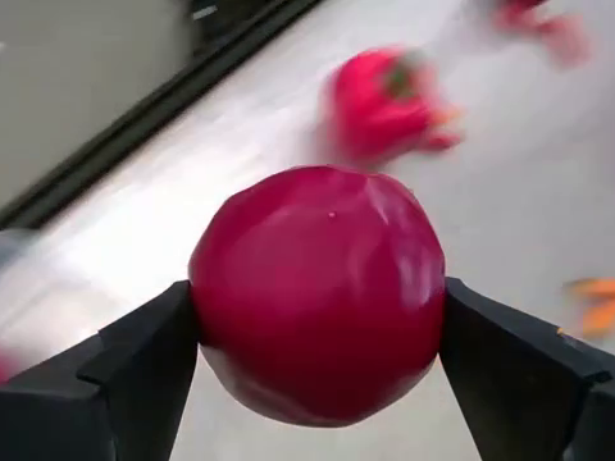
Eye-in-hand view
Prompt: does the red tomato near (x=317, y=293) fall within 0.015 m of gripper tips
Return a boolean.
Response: false

